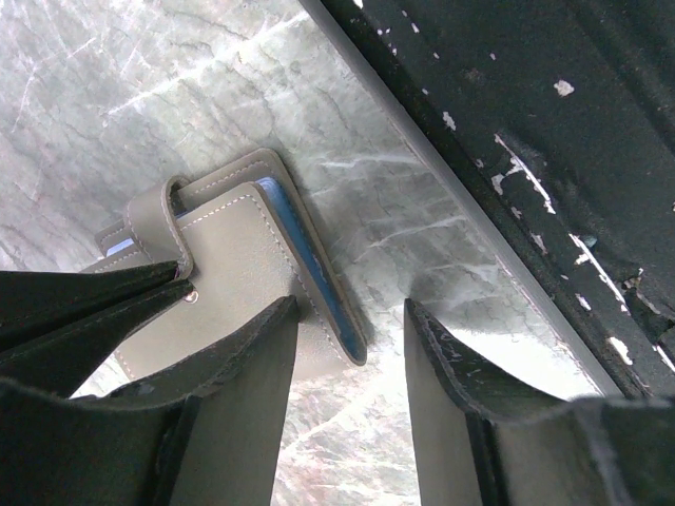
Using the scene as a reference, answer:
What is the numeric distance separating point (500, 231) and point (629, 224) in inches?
1.31

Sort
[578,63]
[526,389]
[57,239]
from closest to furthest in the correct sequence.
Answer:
[526,389] < [578,63] < [57,239]

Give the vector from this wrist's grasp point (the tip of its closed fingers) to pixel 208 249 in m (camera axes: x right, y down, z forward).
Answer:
(-0.049, -0.020, 0.012)

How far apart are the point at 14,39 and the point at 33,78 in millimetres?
15

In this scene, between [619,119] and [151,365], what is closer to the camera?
[619,119]

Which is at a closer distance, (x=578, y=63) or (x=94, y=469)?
(x=94, y=469)

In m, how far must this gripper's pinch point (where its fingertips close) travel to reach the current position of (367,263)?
0.017

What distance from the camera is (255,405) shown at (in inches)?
3.60

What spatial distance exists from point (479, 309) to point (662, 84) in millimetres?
77

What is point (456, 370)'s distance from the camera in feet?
0.282

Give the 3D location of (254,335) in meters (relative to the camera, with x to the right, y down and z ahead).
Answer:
(-0.019, 0.019, 0.107)

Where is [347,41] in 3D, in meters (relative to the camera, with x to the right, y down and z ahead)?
(0.003, -0.061, 0.131)

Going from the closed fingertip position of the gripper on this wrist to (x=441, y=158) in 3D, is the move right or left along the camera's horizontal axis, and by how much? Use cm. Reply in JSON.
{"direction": "right", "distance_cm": 2.6}

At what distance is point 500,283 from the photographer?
0.444ft

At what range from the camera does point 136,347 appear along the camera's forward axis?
19.1cm

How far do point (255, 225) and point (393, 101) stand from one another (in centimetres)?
5.9

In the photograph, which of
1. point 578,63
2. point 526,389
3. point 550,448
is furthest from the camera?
point 578,63

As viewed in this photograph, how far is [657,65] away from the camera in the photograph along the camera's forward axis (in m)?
0.099

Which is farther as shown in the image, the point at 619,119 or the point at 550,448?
the point at 619,119

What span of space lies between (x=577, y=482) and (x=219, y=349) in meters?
0.079

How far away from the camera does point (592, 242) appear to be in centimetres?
11.9

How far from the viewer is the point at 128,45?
16.4 centimetres

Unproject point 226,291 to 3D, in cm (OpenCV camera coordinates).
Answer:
(-3.9, 1.4, 16.5)

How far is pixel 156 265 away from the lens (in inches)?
6.18

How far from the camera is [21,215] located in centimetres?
22.7

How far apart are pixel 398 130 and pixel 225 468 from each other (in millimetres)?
99

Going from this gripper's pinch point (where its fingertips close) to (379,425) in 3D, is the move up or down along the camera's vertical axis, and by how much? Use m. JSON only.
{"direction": "down", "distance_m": 0.049}
